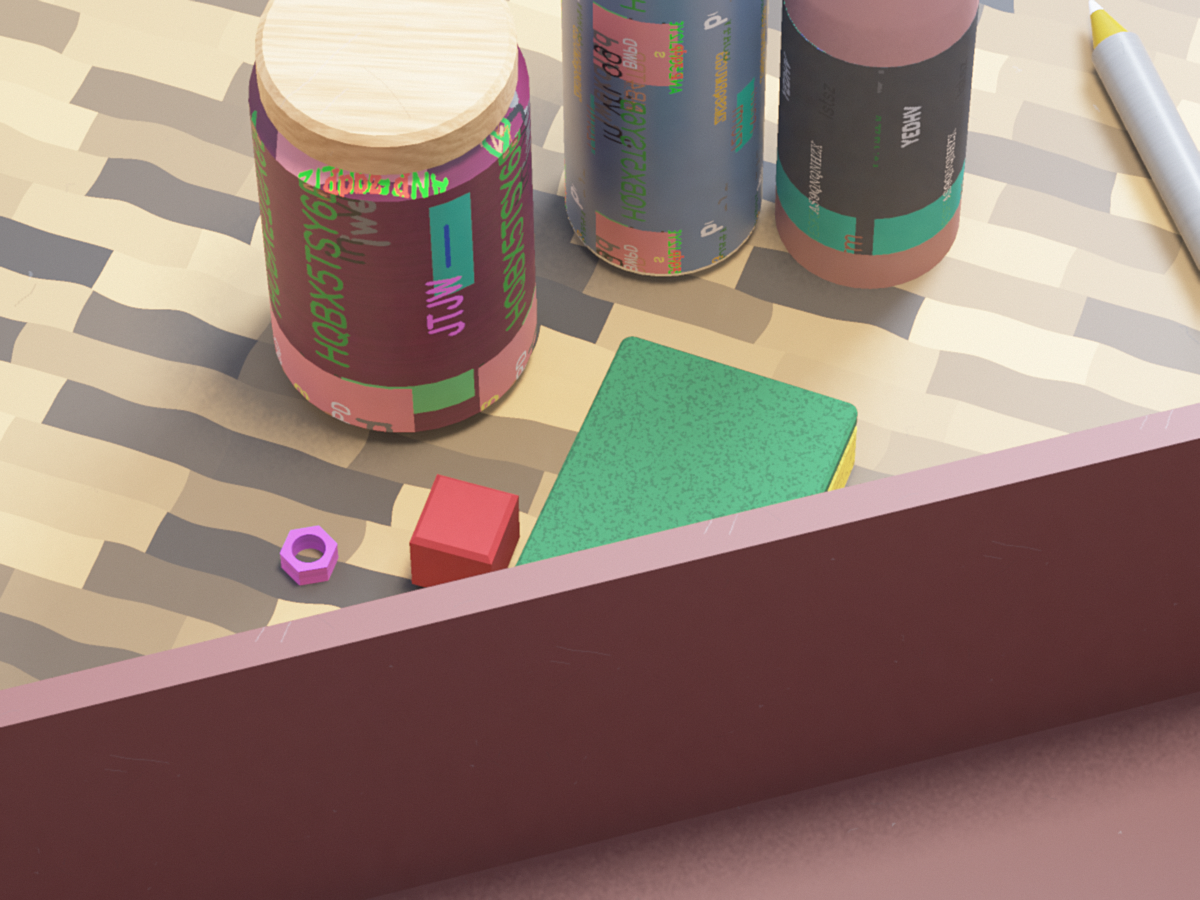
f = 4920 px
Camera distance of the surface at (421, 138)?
1.19 meters
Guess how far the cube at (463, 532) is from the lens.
1.24 meters
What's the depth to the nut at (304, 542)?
1.26 meters
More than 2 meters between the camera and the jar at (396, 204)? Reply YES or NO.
NO
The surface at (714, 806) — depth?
1.22 meters
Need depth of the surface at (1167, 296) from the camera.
1.31 meters
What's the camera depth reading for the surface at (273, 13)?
1.21 meters
